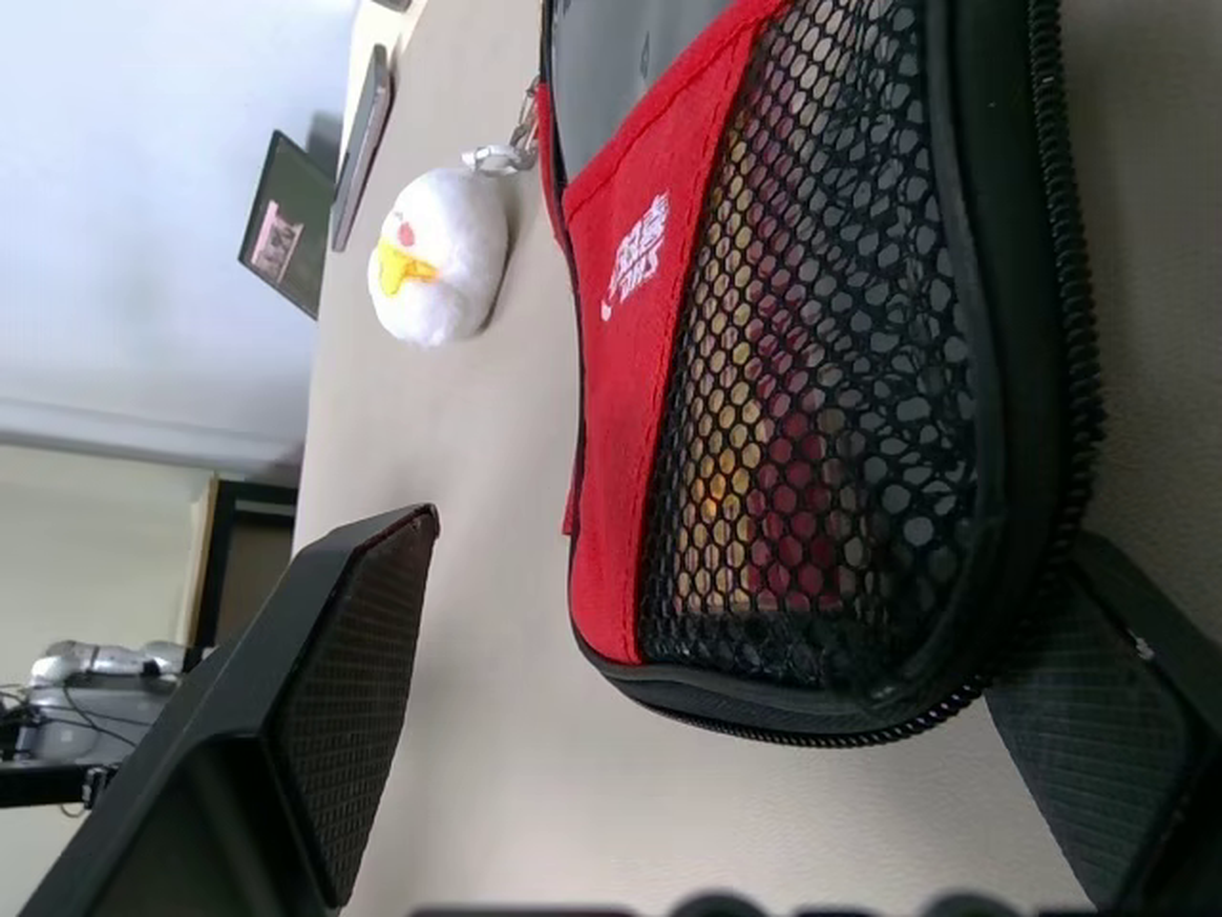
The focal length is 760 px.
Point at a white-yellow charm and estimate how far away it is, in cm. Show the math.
Position in the image: (440, 256)
Opposite edges: (414, 340), (465, 170)
Size in the image = √((465 − 414)² + (340 − 170)²) = 177 px
Actual size ≈ 6.8 cm
Distance = focal length × actual size ÷ size in the image = 760 × 6.8 ÷ 177 = 29.2 cm
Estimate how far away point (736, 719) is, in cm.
10.1
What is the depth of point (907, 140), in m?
0.08
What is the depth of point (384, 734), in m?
0.08
